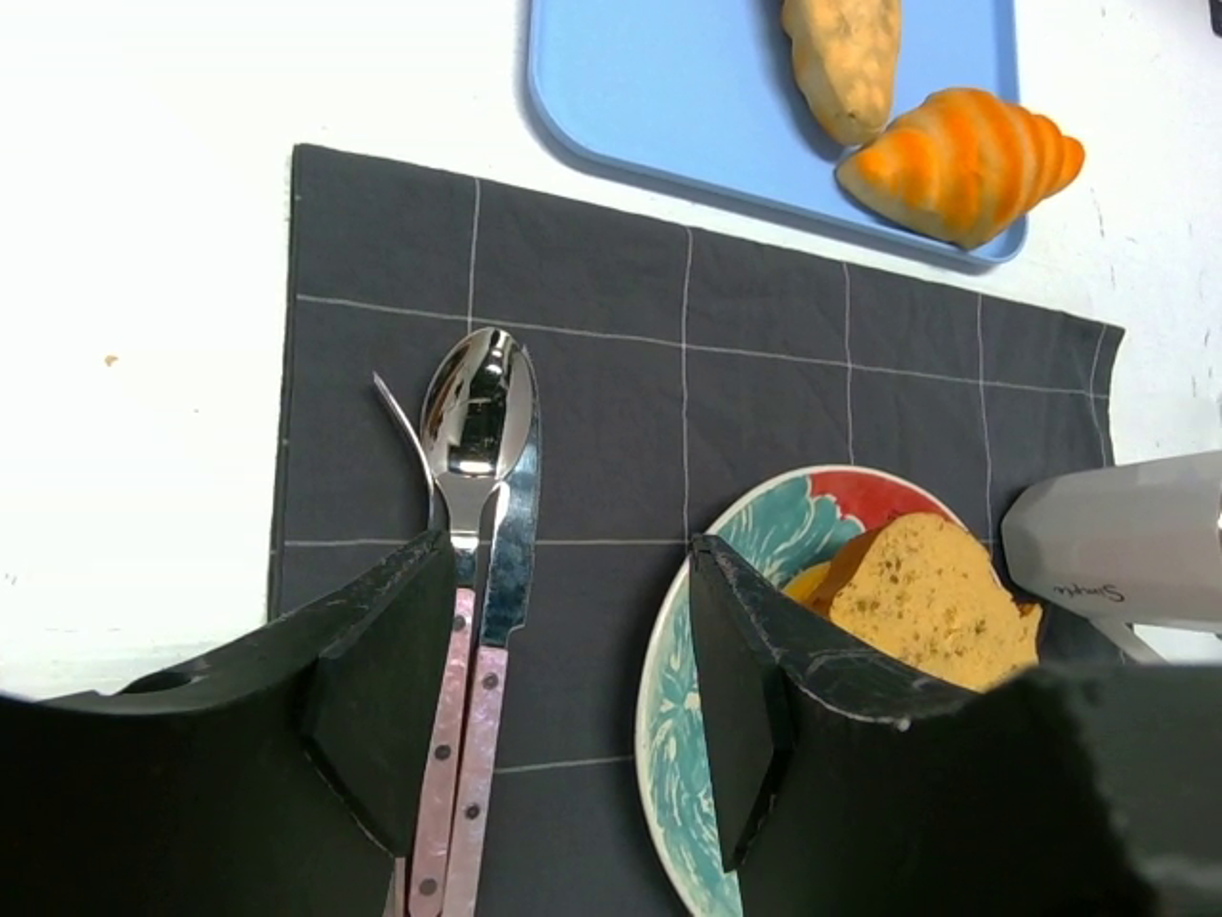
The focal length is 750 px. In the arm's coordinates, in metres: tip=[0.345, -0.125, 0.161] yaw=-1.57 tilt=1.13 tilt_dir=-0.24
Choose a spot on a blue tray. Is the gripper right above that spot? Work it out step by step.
Blue tray: at (673, 90)
Where the gripper would land: (411, 574)
Error right in the image ≈ 0.106 m
Error up in the image ≈ 0.226 m
Image right, in the arm's axes = (cos(yaw), sin(yaw)) = (cos(-1.57), sin(-1.57)) = (0.001, -1.000)
Image up, in the arm's axes = (-sin(yaw), cos(yaw)) = (1.000, 0.001)
Move = error right * image right + error up * image up = 0.106 * (0.001, -1.000) + 0.226 * (1.000, 0.001) = (0.226, -0.106) m
New position = tip + move = (0.345, -0.125) + (0.226, -0.106) = (0.571, -0.231) m
Distance to move = sqrt(0.226^2 + (-0.106)^2) = 0.250 m
Lined up (within 0.02 m)? 0.250 >= 0.02, so no
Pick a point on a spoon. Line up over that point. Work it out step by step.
Spoon: at (482, 390)
Where the gripper would land: (411, 574)
Error right in the image ≈ 0.015 m
Error up in the image ≈ 0.063 m
Image right, in the arm's axes = (cos(yaw), sin(yaw)) = (cos(-1.57), sin(-1.57)) = (0.001, -1.000)
Image up, in the arm's axes = (-sin(yaw), cos(yaw)) = (1.000, 0.001)
Move = error right * image right + error up * image up = 0.015 * (0.001, -1.000) + 0.063 * (1.000, 0.001) = (0.063, -0.015) m
New position = tip + move = (0.345, -0.125) + (0.063, -0.015) = (0.408, -0.140) m
Distance to move = sqrt(0.063^2 + (-0.015)^2) = 0.065 m
Lined up already (within 0.02 m)? 0.065 >= 0.02, so no
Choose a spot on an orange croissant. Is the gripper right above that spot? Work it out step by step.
Orange croissant: at (969, 161)
Where the gripper would land: (411, 574)
Error right in the image ≈ 0.248 m
Error up in the image ≈ 0.205 m
Image right, in the arm's axes = (cos(yaw), sin(yaw)) = (cos(-1.57), sin(-1.57)) = (0.001, -1.000)
Image up, in the arm's axes = (-sin(yaw), cos(yaw)) = (1.000, 0.001)
Move = error right * image right + error up * image up = 0.248 * (0.001, -1.000) + 0.205 * (1.000, 0.001) = (0.205, -0.248) m
New position = tip + move = (0.345, -0.125) + (0.205, -0.248) = (0.550, -0.373) m
Distance to move = sqrt(0.205^2 + (-0.248)^2) = 0.322 m
Lined up (within 0.02 m)? 0.322 >= 0.02, so no
